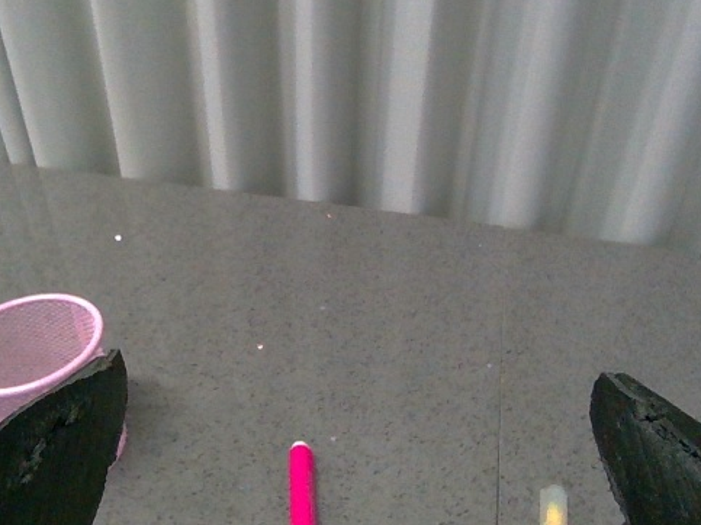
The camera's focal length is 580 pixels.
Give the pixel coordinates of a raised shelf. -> Not in frame.
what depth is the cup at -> Around 37.1 centimetres.
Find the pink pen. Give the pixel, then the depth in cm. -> column 304, row 517, 34.0 centimetres
